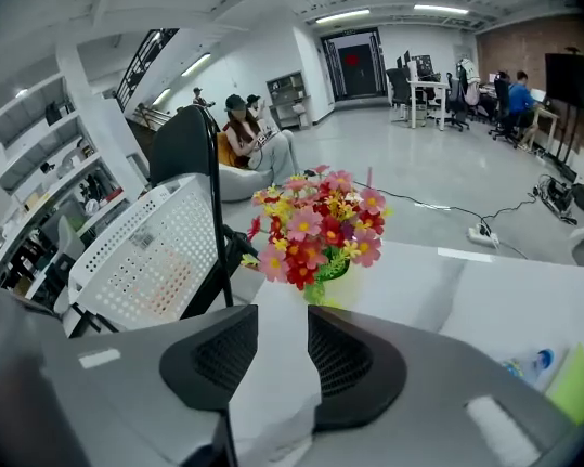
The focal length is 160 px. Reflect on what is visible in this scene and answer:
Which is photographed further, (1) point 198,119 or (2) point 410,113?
(2) point 410,113

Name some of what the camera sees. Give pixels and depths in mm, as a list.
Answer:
- flowers (316,225): 126 mm

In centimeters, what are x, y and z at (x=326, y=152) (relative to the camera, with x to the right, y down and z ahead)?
(44.5, -101.5, 190.0)

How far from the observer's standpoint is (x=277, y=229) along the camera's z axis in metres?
0.17

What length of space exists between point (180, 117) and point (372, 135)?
2512mm

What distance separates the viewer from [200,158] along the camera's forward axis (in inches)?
12.78

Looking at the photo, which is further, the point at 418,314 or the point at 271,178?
the point at 271,178

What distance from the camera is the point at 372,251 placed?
0.424 ft

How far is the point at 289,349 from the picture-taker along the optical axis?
0.22m

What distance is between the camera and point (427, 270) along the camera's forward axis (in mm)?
245

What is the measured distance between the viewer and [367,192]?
158 millimetres

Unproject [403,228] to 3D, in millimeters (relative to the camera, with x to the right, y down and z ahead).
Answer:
(634, -25, 838)

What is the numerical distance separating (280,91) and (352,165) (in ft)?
10.06

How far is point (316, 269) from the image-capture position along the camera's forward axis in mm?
144

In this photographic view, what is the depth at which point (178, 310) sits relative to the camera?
0.30 meters

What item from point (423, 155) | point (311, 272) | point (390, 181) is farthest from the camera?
point (423, 155)

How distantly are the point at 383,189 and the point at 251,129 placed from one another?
4.195ft

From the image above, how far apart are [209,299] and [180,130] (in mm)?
464
